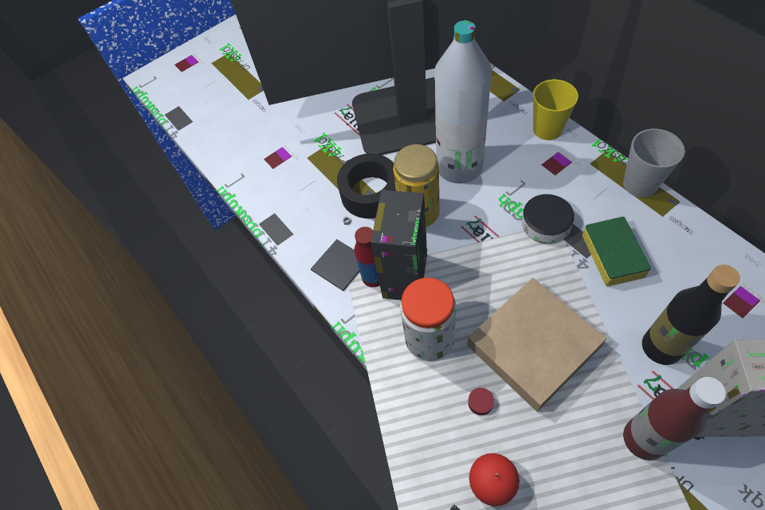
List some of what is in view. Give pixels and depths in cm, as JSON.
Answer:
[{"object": "can", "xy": [547, 218], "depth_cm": 96.8}]

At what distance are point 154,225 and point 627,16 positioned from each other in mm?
1502

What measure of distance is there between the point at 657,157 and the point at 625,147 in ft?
0.892

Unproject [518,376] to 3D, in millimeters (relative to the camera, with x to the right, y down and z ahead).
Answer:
(199, 178, 835)

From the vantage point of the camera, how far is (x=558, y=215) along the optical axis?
38.16 inches

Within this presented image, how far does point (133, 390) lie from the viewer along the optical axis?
0.673 m

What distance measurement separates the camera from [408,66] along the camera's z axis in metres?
1.013

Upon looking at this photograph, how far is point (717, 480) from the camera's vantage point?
2.546 feet

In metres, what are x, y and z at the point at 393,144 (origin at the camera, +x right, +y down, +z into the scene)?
(0.021, -0.216, 1.116)

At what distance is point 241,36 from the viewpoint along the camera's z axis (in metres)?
1.338

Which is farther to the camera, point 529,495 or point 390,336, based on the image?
point 390,336

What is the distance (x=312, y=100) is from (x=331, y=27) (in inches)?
10.95

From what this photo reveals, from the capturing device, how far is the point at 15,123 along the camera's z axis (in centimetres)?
219.1

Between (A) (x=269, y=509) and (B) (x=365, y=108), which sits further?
(B) (x=365, y=108)

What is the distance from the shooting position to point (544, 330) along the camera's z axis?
0.866 metres

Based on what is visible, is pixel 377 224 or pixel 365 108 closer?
pixel 377 224

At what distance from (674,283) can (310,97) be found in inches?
31.07

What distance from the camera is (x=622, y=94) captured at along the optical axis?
117.3 centimetres
